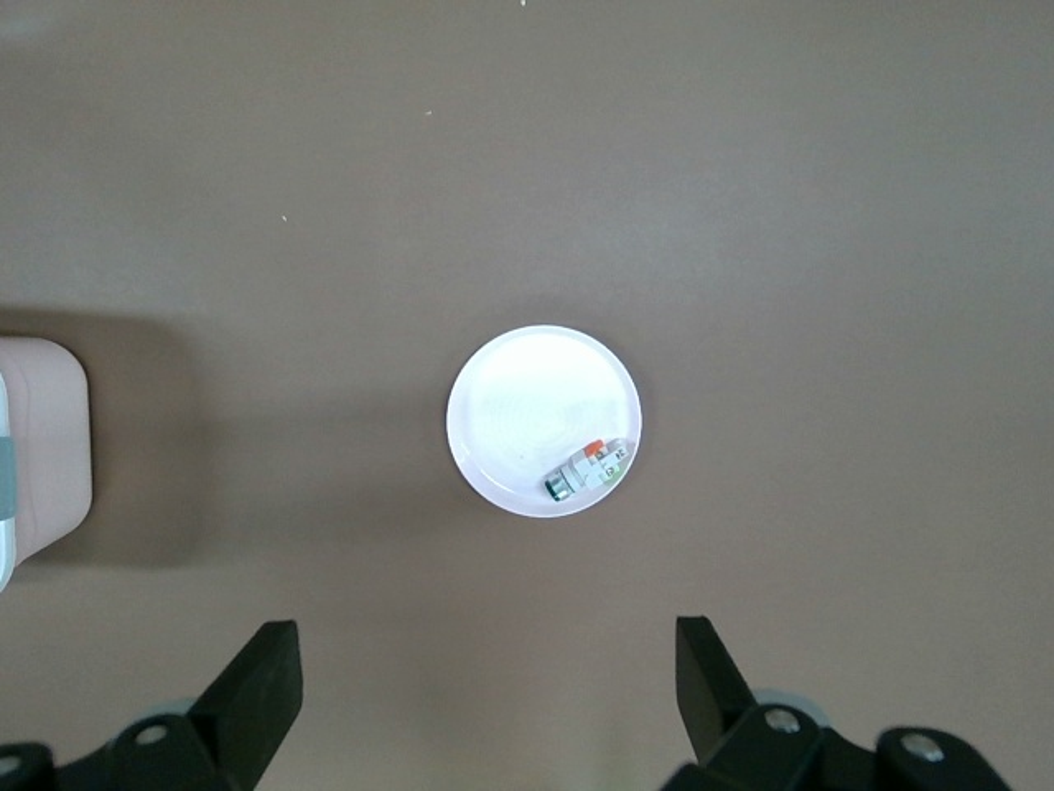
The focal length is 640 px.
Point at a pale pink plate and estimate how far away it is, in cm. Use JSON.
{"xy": [527, 414], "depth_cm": 61.7}
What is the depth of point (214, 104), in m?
0.585
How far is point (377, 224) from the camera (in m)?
0.599
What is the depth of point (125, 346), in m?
0.618
